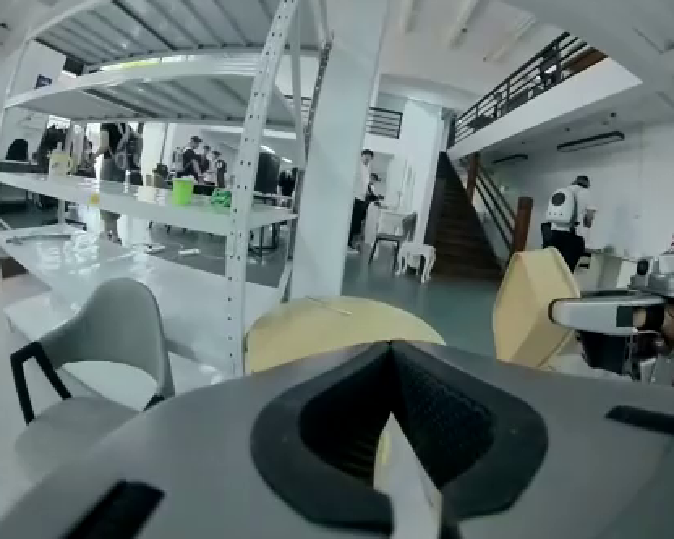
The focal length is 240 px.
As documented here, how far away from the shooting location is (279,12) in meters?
0.45

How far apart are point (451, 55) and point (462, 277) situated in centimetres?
482.7

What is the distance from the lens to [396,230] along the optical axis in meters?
3.65

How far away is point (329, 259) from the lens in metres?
1.09

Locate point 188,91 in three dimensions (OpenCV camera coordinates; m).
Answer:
(-0.607, -0.647, 0.736)

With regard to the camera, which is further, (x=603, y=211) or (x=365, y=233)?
(x=365, y=233)

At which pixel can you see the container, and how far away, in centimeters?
(532, 300), 21.0 centimeters

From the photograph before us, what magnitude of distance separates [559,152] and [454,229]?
2320 mm

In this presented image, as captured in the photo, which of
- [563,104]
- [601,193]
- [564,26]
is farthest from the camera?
[601,193]

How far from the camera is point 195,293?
42.73 inches

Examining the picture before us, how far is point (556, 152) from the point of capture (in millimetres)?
2770

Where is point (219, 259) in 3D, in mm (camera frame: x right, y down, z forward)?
(-1355, -81, 2770)

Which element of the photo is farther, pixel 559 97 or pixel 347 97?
pixel 559 97

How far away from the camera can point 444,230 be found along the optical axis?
3832 millimetres

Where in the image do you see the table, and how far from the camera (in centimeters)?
[321,331], 78.9 centimeters

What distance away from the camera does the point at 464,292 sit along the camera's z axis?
278.9 centimetres

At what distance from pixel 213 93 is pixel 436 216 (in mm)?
2967

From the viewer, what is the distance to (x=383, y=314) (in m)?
0.93

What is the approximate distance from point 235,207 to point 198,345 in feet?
1.56
